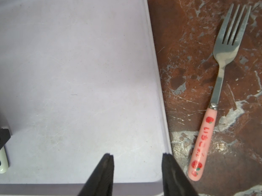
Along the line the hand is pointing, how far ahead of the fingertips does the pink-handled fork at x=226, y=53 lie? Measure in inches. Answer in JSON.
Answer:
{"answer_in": 3.3}
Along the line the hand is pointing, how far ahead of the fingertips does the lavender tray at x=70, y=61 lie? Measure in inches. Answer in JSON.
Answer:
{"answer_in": 4.6}
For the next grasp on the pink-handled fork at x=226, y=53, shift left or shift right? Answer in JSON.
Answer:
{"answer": "right"}
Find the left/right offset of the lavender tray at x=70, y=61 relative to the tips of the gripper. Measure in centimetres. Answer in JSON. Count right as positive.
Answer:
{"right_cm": -9.3}
